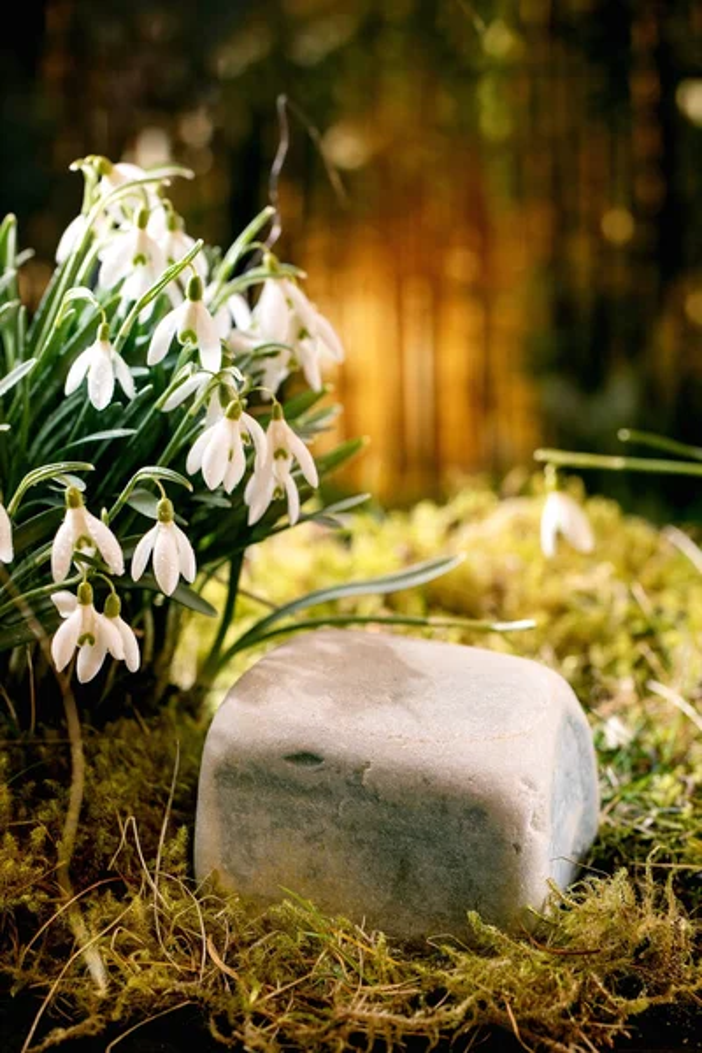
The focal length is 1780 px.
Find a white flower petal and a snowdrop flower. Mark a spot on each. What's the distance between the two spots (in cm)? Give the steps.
White flower petal: pixel (167, 558), depth ≈ 46.2 cm
Snowdrop flower: pixel (279, 471), depth ≈ 49.1 cm
Difference in the image plane ≈ 3.7 cm
Depth difference = 49.1 - 46.2 = 2.9 cm
Total distance = √(difference in the image plane² + depth difference²) = √(3.7² + 2.9²) = 4.7 cm
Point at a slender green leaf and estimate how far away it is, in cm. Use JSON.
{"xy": [355, 590], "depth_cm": 56.6}
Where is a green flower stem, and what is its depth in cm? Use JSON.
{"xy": [374, 622], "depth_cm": 55.1}
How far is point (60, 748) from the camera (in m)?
0.533
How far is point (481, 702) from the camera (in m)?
0.503
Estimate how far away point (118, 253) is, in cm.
50.8
